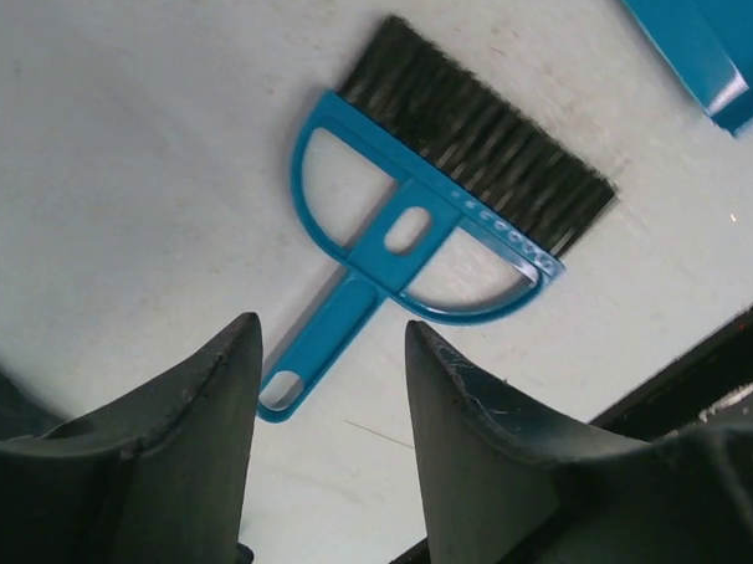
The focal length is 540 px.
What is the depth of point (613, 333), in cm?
21.3
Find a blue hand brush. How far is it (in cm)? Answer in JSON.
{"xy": [472, 160], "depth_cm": 18.8}
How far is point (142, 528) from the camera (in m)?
0.063
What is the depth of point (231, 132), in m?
0.194
